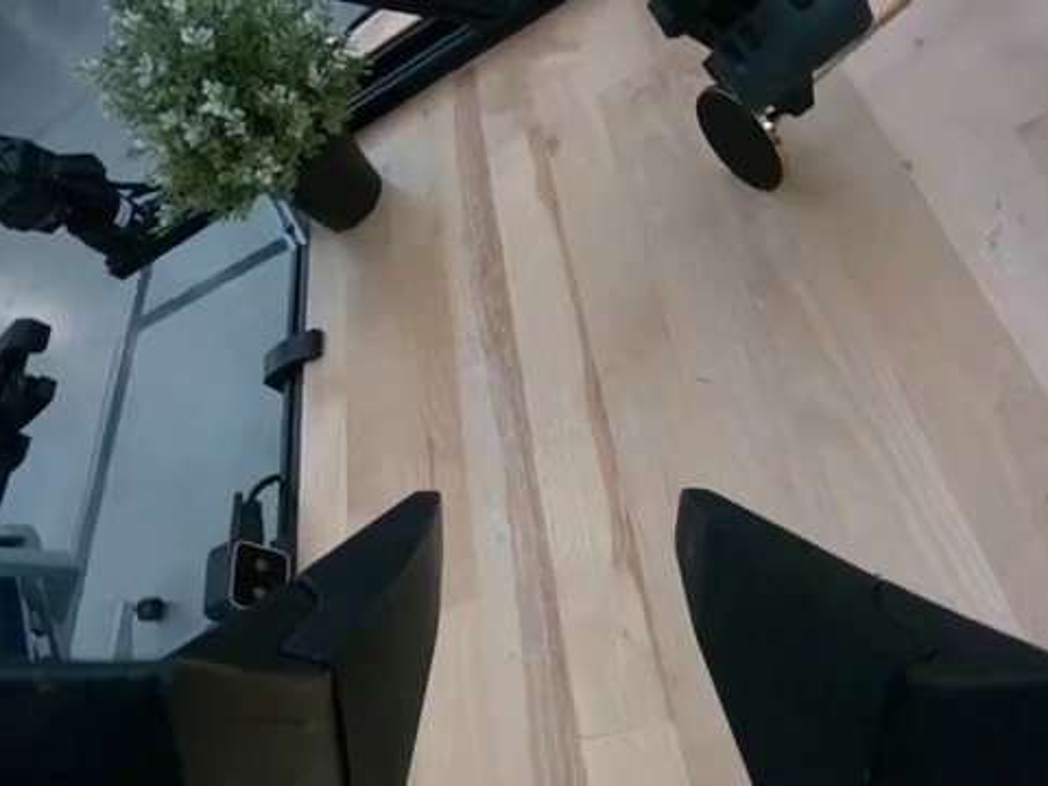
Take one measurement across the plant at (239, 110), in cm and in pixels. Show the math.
Physical size ≈ 16.7 cm
Edge pixels: (105, 110), (348, 110)
Size in pixels = 348 - 105 = 243 px
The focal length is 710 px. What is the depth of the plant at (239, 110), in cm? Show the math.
Distance from the camera = focal length · physical size / size in pixels = 710 · 16.7 / 243 = 48.8 cm
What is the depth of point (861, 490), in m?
0.320
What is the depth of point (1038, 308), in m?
0.313
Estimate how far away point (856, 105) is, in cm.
40.5
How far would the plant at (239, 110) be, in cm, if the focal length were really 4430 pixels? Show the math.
Distance from the camera = focal length · physical size / size in pixels = 4430 · 16.7 / 243 = 304.4 cm
